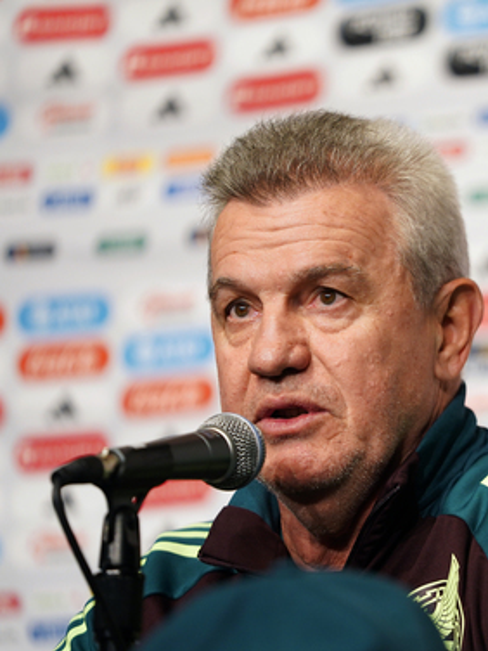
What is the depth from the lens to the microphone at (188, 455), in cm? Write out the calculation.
Edge pixels: (55, 470), (260, 470)
Real size parallel to the image plane: about 12.3 cm
Apparent size = 260 - 55 = 205 px
Focal length: about 8950 px
Distance = focal length * real size / apparent size = 8950 * 12.3 / 205 = 537.0 cm
